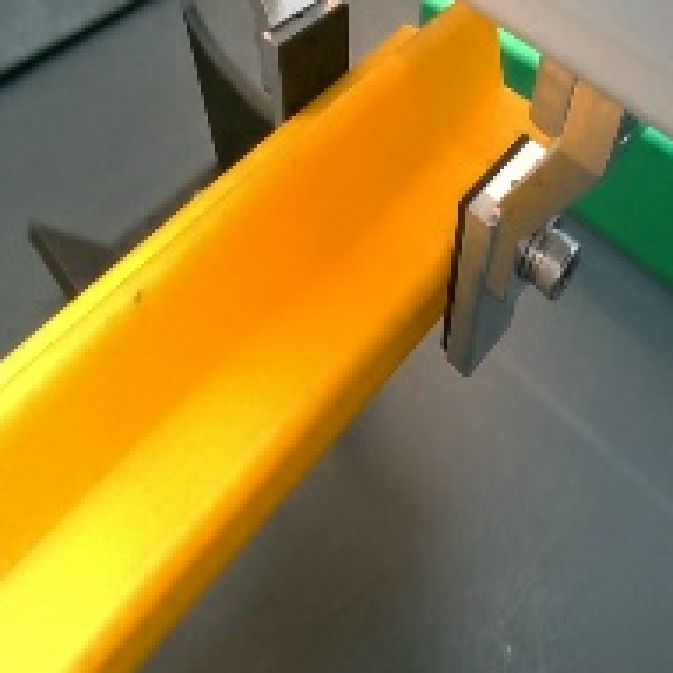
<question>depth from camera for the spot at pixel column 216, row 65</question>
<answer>It's roughly 26.4 cm from the lens.</answer>
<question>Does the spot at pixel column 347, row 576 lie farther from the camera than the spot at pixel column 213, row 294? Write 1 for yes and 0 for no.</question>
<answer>1</answer>
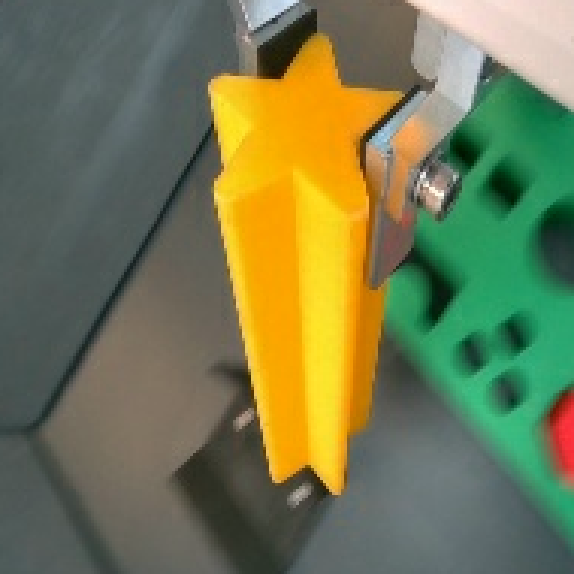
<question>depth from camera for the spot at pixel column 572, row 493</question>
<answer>It's roughly 31.4 cm from the lens.</answer>
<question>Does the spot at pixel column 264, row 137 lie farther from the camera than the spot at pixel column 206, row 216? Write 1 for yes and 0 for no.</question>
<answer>0</answer>
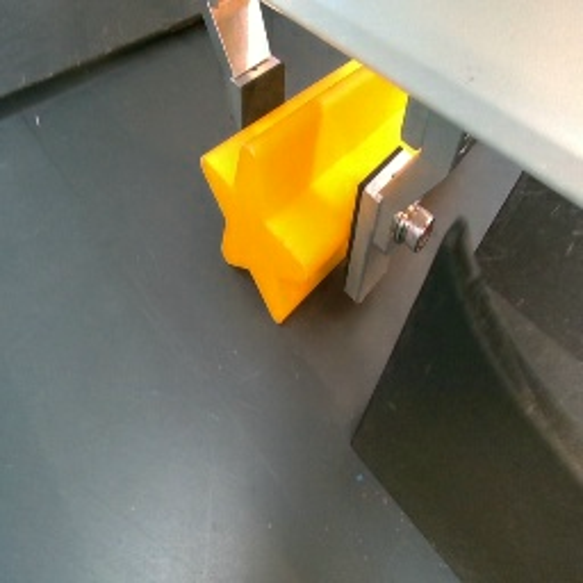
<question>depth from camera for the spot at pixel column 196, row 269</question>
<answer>It's roughly 14.8 cm from the lens.</answer>
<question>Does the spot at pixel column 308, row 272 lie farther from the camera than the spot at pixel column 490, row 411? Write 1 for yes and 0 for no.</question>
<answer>1</answer>
